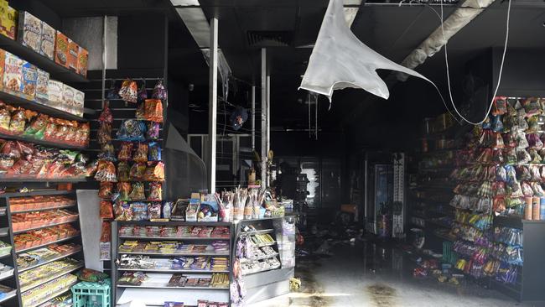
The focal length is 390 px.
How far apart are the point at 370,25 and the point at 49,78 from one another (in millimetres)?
3670

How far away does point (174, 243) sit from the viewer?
4301 mm

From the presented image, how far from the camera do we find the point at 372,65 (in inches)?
111

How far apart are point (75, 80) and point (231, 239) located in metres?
2.54

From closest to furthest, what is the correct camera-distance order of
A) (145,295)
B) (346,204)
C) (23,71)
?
(23,71), (145,295), (346,204)

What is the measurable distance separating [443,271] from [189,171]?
14.8 ft

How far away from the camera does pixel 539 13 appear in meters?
4.52

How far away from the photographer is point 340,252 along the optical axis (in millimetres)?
8203

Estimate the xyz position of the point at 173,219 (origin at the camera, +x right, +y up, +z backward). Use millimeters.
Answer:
(-1070, -709, -4254)

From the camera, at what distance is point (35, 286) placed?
3.64m

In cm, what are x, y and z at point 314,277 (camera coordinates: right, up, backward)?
(66, -194, -619)

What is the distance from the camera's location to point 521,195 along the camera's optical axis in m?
5.35

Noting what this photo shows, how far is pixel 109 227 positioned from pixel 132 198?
454mm

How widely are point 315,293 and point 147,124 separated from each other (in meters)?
3.13

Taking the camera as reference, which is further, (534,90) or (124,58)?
(534,90)

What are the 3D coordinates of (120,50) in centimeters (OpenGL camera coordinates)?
(-180, 122, -468)

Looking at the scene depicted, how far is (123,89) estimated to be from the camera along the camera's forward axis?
438cm

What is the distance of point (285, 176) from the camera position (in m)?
10.8

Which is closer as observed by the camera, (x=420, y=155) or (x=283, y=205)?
(x=283, y=205)

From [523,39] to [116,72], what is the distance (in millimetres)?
5292

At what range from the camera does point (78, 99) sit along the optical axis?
4324 millimetres

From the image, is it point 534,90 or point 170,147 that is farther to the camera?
point 534,90

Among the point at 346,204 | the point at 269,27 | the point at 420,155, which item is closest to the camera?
the point at 269,27
